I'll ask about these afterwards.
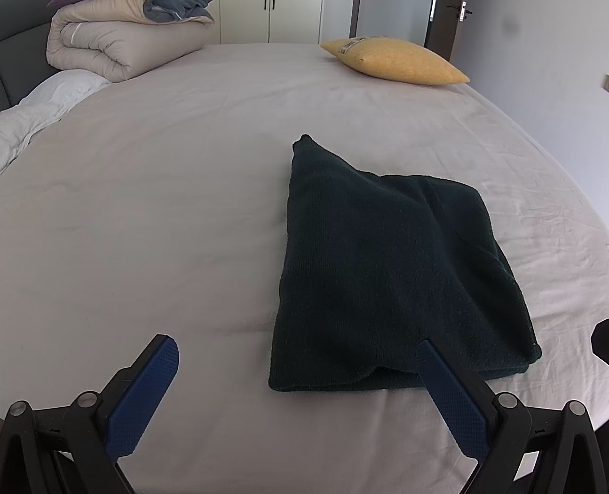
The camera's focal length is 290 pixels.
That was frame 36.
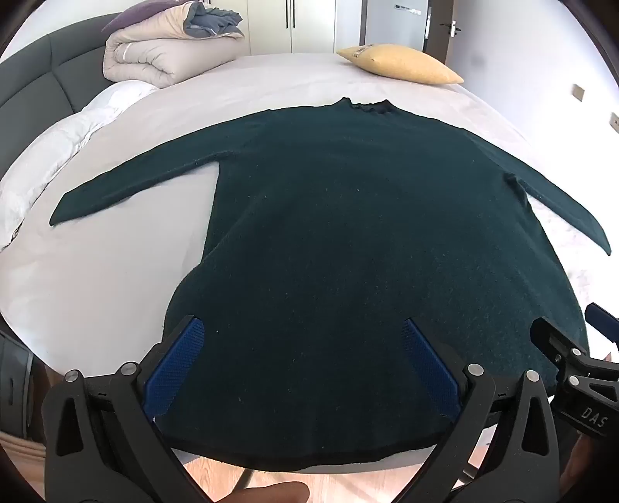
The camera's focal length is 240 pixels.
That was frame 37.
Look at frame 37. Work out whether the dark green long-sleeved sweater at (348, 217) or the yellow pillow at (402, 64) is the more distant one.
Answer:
yellow pillow
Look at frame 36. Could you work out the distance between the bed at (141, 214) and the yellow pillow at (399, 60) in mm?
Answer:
996
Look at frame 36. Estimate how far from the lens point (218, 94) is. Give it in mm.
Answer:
736
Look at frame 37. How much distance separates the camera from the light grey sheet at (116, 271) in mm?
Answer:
232
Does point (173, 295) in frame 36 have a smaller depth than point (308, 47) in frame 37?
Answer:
Yes
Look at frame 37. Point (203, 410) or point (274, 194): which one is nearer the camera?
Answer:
point (203, 410)
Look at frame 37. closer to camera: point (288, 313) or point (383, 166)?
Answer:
point (288, 313)
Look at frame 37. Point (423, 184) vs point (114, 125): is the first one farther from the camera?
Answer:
No
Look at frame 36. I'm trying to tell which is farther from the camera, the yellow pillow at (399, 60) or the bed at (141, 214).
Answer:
yellow pillow
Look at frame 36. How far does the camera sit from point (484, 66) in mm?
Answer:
1635
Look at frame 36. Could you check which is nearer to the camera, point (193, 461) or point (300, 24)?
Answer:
point (193, 461)
